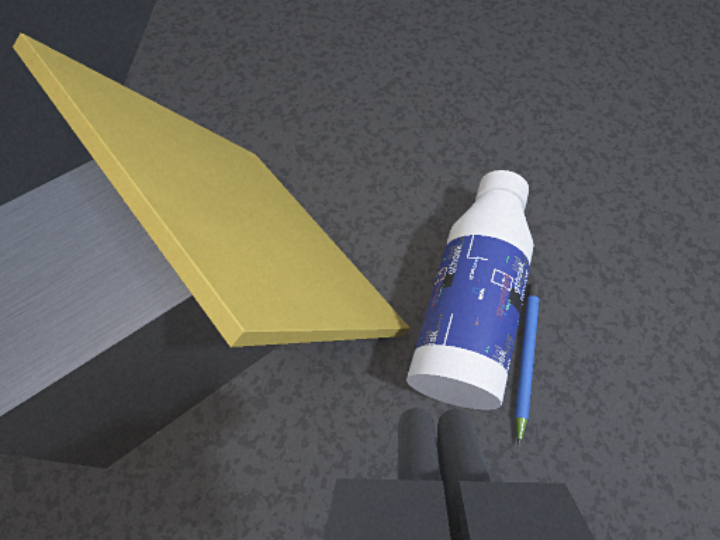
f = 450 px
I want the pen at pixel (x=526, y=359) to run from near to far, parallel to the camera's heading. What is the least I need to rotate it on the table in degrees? 18
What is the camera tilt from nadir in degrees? 29
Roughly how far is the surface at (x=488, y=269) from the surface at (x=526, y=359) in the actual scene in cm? 6
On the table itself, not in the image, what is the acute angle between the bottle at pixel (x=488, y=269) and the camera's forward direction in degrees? 23
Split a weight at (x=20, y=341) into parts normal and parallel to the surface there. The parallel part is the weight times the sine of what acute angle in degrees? 0
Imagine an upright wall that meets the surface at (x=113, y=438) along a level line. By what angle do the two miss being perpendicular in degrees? 90
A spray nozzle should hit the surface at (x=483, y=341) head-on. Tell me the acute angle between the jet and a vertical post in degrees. 14
